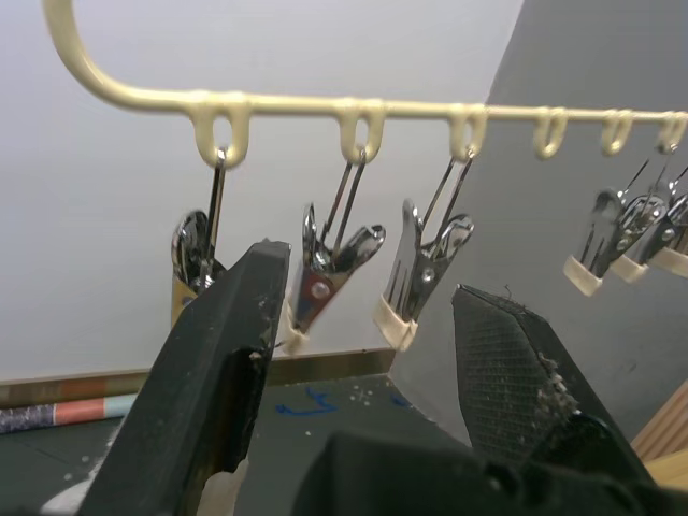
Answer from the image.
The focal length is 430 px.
### depth from camera for point [257, 362]
roughly 6.6 cm

### Please compare point [546, 431] and point [463, 295] and say which is nearer to the camera.
point [546, 431]

### Tell me the distance between the camera and point [577, 447].
roughly 6.3 cm

### what is distance of point [499, 385] to the camera
roughly 8.0 cm

### how far away is point [514, 407] from the camera in this shot
roughly 7.4 cm

